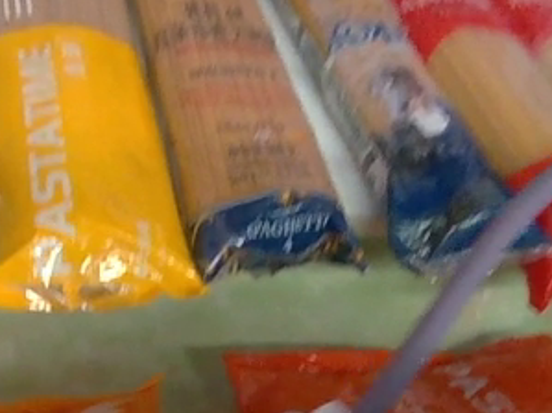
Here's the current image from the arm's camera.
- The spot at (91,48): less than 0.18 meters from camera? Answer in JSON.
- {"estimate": false}
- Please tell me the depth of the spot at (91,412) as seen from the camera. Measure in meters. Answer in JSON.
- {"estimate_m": 0.289}
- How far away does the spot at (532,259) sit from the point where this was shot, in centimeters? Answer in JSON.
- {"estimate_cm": 36.0}
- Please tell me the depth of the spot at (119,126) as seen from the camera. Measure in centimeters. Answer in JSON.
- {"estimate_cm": 31.8}
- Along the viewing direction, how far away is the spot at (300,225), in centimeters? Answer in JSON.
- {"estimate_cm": 31.4}
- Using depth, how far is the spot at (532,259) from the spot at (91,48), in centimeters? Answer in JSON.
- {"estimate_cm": 23.2}
